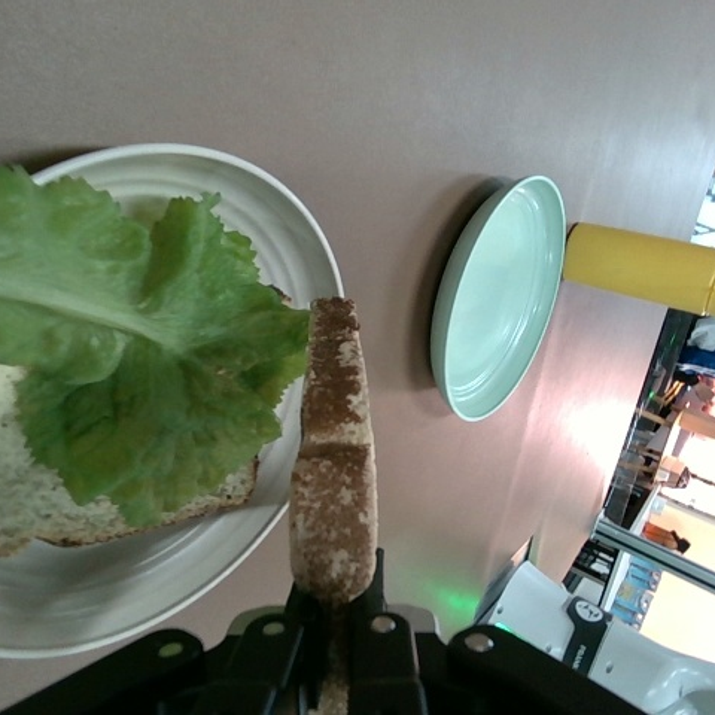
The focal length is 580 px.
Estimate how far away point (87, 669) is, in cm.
10.4
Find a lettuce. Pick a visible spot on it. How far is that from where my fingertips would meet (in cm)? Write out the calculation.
Where the fingertips would meet: pixel (343, 581), depth ≈ 16.4 cm
Lettuce: pixel (158, 350), depth ≈ 19.5 cm
Forward = object depth - fingertip depth = 19.5 - 16.4 = 3.1 cm
Right of the fingertips ≈ -6.5 cm
Down from the fingertips ≈ -6.7 cm
Distance = √(forward² + right² + down²) = √(3.1² + (-6.5)² + (-6.7)²) = 9.8 cm
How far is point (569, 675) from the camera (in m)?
0.100
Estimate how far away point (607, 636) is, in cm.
75.5
